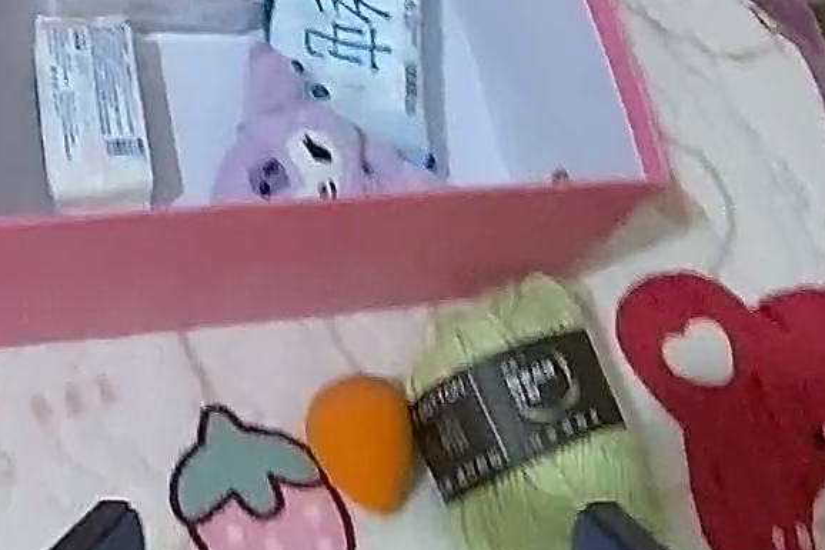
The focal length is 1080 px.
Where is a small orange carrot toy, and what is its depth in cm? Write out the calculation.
Location: (363, 445)
Opposite edges: (349, 374), (371, 513)
Span in pixels = sqrt((371 - 349)^2 + (513 - 374)^2) = 141 px
True span ≈ 5.5 cm
Distance = focal length * true span / span in pixels = 1080 * 5.5 / 141 = 42.1 cm
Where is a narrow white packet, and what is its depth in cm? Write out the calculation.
Location: (92, 95)
Opposite edges: (39, 117), (144, 105)
Span in pixels = sqrt((144 - 39)^2 + (117 - 105)^2) = 106 px
True span ≈ 4.4 cm
Distance = focal length * true span / span in pixels = 1080 * 4.4 / 106 = 44.8 cm
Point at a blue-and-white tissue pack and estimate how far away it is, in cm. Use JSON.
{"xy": [360, 45], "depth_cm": 47.4}
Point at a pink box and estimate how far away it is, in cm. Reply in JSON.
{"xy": [239, 266], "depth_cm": 37.4}
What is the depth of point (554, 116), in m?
0.46
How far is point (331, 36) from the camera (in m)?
0.47
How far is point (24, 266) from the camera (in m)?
0.33
